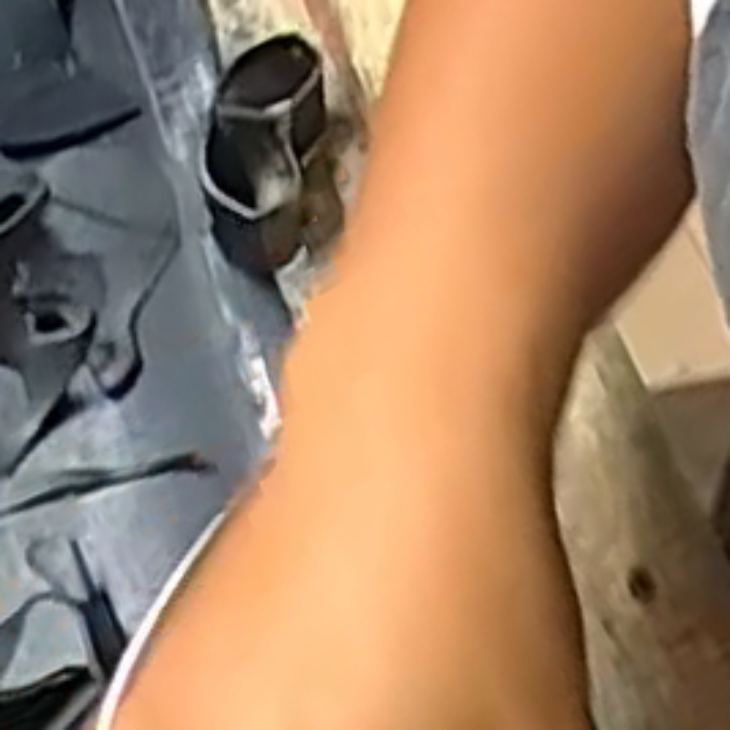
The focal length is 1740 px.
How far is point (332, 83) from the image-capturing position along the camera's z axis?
599 mm

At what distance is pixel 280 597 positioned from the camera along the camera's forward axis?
321mm

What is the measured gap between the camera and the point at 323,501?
32.8 cm

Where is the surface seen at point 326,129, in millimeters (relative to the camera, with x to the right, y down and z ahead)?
(-13, -80, 585)

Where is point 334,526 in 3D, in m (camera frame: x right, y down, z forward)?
(-0.006, 0.029, 0.324)

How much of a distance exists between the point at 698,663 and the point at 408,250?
13.6 cm

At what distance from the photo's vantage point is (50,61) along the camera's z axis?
2.057 feet

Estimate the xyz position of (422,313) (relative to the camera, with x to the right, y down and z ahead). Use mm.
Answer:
(11, -10, 348)

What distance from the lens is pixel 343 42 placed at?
23.32 inches

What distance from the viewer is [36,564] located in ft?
1.709

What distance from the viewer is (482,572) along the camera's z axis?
320 millimetres

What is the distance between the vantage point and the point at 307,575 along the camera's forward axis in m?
0.321

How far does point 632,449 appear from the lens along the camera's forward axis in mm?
460
